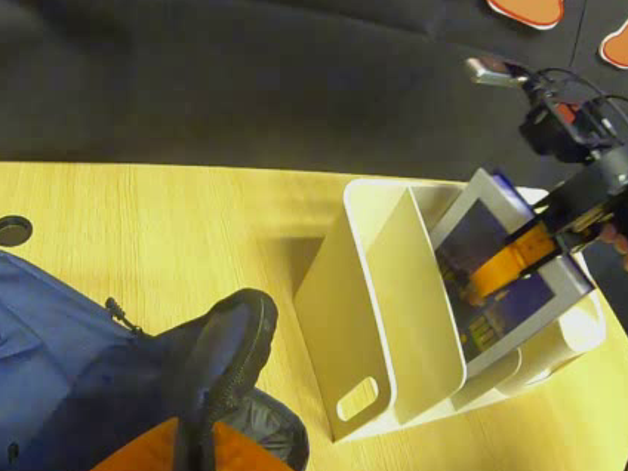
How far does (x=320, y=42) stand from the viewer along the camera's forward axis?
524 millimetres

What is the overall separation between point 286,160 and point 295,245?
0.160 meters

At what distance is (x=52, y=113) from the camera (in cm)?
50.9

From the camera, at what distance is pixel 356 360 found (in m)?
0.446

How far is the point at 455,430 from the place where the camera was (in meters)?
0.517

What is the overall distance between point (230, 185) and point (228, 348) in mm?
540

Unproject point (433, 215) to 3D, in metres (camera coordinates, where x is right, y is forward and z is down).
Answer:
(0.144, 0.554, -0.026)

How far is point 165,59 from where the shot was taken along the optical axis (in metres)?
0.489

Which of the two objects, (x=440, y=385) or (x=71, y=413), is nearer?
(x=71, y=413)

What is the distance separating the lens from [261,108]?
60.3 centimetres

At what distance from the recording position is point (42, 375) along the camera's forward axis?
30.6 cm

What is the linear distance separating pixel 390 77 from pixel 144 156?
365mm

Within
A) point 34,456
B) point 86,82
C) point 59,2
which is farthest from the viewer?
point 86,82

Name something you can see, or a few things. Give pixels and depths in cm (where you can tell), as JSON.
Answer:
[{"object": "wooden table", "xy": [156, 206], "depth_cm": 61.3}, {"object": "book", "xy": [528, 289], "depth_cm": 39.6}, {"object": "white bookshelf", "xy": [385, 317]}]

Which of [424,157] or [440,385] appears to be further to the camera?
[424,157]

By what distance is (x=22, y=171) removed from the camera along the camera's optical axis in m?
0.575

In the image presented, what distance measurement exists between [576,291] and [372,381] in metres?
0.232

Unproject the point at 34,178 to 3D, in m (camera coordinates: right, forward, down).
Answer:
(-0.386, 0.576, -0.094)
